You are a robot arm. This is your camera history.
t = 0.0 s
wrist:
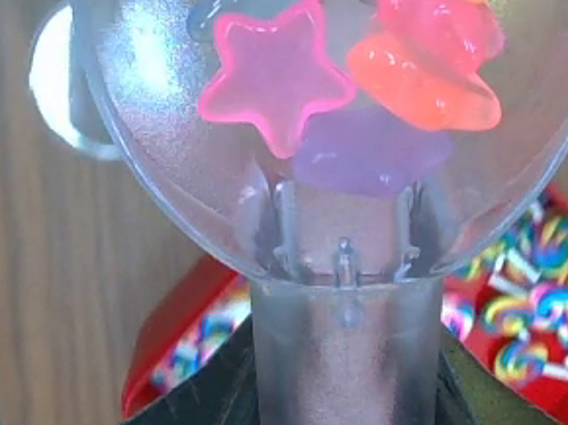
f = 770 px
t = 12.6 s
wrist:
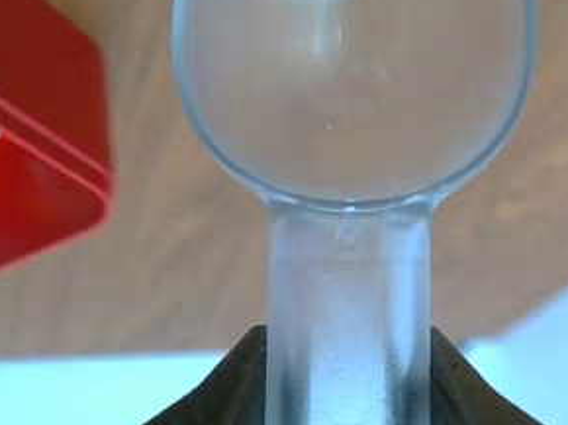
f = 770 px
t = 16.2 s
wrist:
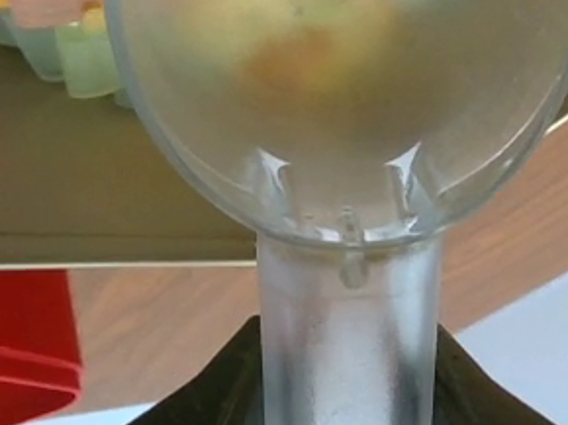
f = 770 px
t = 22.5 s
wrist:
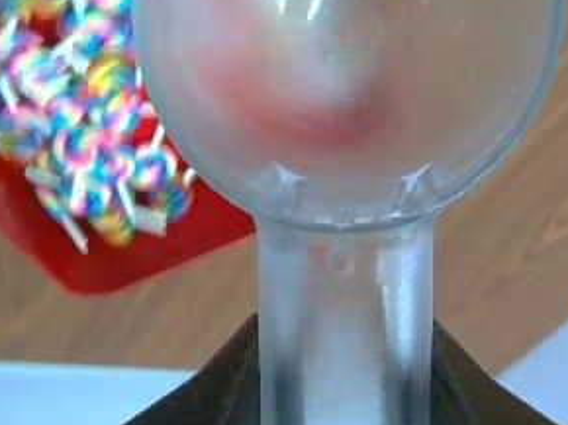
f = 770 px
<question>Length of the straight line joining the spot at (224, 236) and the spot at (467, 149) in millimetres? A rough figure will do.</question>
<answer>292 millimetres</answer>
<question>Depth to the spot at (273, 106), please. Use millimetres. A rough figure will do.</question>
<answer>108 millimetres</answer>
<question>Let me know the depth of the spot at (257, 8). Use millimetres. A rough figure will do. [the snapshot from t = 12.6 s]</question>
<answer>107 millimetres</answer>
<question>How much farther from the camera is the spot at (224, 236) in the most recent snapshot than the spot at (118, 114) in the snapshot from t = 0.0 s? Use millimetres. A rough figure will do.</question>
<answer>308 millimetres</answer>
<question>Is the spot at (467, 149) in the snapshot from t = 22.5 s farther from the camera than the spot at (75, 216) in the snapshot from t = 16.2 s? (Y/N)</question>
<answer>N</answer>
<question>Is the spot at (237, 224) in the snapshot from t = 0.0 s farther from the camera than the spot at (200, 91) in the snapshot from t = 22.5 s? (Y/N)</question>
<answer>N</answer>
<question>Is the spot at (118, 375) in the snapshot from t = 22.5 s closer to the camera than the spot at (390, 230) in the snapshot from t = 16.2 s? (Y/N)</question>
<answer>N</answer>
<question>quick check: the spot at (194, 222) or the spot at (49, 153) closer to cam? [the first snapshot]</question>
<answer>the spot at (194, 222)</answer>
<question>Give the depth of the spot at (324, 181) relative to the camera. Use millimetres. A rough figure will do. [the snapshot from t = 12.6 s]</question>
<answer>107 millimetres</answer>
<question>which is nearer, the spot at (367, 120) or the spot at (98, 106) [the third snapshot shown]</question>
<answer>the spot at (367, 120)</answer>
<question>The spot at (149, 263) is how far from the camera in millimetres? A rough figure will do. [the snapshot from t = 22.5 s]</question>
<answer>397 millimetres</answer>
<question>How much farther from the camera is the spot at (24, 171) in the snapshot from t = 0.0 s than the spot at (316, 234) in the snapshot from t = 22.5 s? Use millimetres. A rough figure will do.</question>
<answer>220 millimetres</answer>
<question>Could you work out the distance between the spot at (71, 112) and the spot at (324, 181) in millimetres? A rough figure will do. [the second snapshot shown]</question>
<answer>158 millimetres</answer>
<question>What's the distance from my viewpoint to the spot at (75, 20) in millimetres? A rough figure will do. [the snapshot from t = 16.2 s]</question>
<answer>163 millimetres</answer>
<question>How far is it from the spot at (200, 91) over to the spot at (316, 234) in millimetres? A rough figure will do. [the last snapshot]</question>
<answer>26 millimetres</answer>
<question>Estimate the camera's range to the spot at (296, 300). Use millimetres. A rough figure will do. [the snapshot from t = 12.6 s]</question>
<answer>110 millimetres</answer>
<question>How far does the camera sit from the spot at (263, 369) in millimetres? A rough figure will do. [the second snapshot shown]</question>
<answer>112 millimetres</answer>
